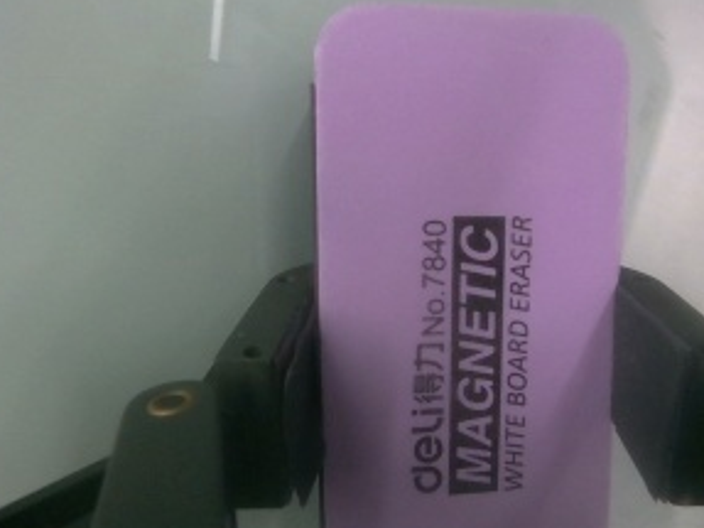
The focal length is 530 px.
how far away is the purple eraser near <469, 281> from the camera in this shot
I need it in cm.
Answer:
7 centimeters
What's the straight distance from the spot at pixel <555, 77> over to the purple eraser near <469, 281> in cm?
Answer:
3 centimeters
Camera distance of the spot at pixel <452, 60> in cm?
Answer:
7 centimeters
Which object, the spot at pixel <555, 77> or the spot at pixel <692, 190>, has more distance to the camera?
Answer:
the spot at pixel <692, 190>
